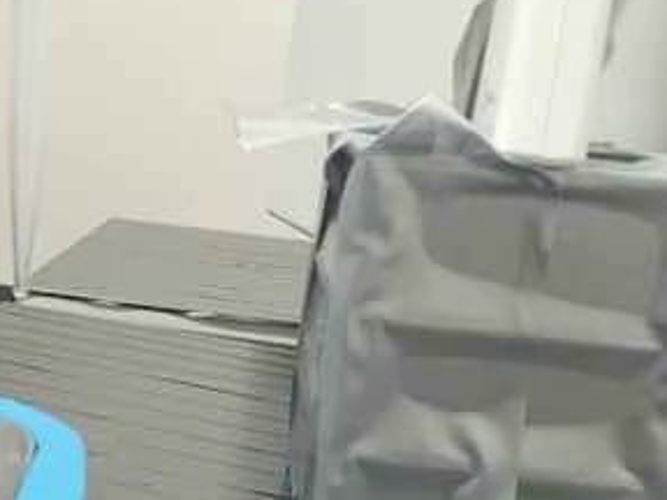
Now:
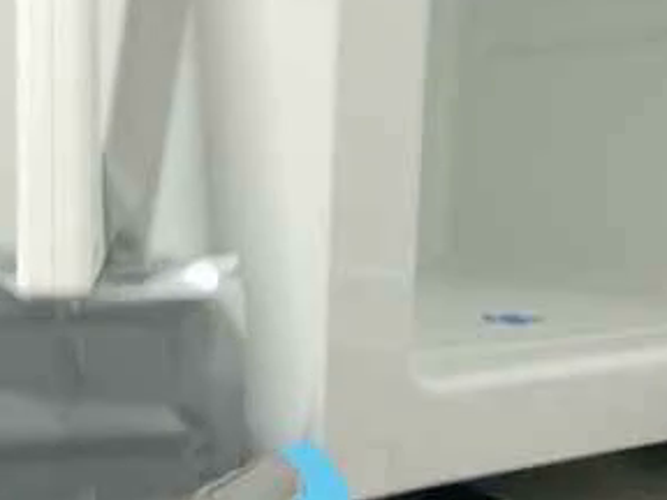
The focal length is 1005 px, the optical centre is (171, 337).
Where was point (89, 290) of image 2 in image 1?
[579, 162]
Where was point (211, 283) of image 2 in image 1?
out of view
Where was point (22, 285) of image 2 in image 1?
[501, 146]
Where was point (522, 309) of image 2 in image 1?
out of view
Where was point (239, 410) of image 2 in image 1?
out of view
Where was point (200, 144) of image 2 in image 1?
out of view
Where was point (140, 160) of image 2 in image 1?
hidden
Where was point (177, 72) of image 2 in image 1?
out of view
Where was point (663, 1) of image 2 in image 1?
out of view
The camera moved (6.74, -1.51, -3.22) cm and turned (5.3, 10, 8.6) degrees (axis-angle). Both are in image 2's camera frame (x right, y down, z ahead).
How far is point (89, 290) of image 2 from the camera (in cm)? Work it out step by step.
Match in image 1: (579, 162)
Lens distortion: small
With the camera's turn undone = (579, 162) rotated by (-5.3, -10, -8.6) degrees = (361, 220)
Disparity in x = 361 - 89 = 272 px
Pixels from centre = 361 - 171 = 190 px
Depth = (focal length * move right - pixels from centre * move ahead) / disparity = (1005 * 6.74 - 190 * (-3.22)) / 272 = (6773.7 - (-611.8)) / 272 = 7385.5 / 272 = 27.2 cm
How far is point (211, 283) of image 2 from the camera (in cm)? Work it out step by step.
Match in image 1: out of view, so can't triangulate
Depth ~ 28.0 cm
